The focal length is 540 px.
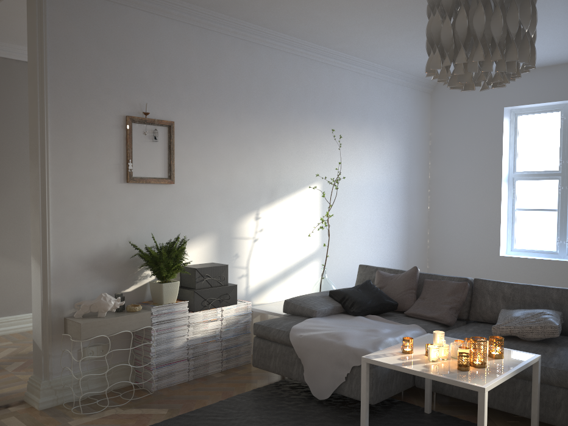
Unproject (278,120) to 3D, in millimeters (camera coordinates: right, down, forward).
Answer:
(-47, -837, 4909)

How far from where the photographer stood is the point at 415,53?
542 cm

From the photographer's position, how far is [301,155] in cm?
514

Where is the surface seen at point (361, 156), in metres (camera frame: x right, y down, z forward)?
(0.84, -0.60, 5.84)

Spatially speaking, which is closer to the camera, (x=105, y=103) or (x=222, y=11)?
(x=105, y=103)

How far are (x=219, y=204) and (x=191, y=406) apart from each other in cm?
165

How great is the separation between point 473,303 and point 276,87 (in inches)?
97.9

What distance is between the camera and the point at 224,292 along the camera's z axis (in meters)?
4.16

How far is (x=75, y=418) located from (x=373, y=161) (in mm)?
3986

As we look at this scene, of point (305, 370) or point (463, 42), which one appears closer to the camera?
point (463, 42)

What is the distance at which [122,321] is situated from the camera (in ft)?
11.4

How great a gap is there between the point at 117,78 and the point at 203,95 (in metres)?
0.75

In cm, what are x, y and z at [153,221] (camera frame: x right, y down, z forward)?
(-96, 6, 399)

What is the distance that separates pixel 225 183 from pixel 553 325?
103 inches

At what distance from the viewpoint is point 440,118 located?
6769mm

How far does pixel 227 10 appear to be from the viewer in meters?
4.22

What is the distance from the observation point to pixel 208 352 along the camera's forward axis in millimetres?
4060

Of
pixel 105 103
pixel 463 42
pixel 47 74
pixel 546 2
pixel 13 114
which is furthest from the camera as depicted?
pixel 13 114

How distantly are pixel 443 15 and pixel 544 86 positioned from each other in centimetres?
476

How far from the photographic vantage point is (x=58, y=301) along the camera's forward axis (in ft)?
11.5

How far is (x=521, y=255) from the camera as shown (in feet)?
20.6

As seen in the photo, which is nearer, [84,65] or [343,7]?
[84,65]

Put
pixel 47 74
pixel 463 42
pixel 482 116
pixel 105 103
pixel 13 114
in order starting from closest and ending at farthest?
pixel 463 42 < pixel 47 74 < pixel 105 103 < pixel 13 114 < pixel 482 116
